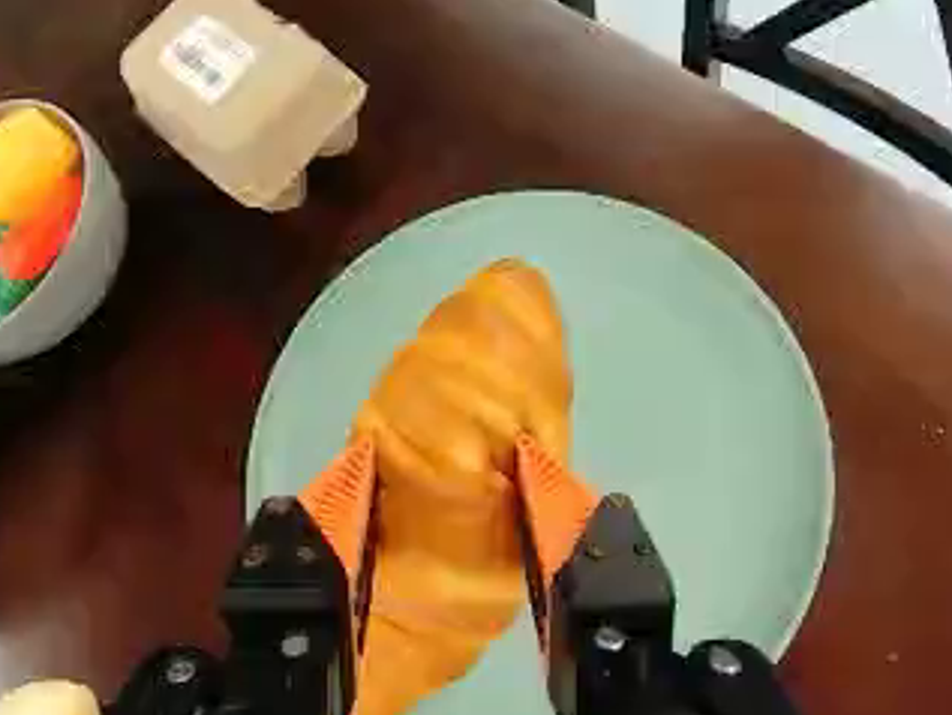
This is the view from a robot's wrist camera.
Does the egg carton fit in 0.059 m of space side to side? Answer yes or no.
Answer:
No
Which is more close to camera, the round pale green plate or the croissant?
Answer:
croissant
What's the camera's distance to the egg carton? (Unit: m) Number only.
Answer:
0.375
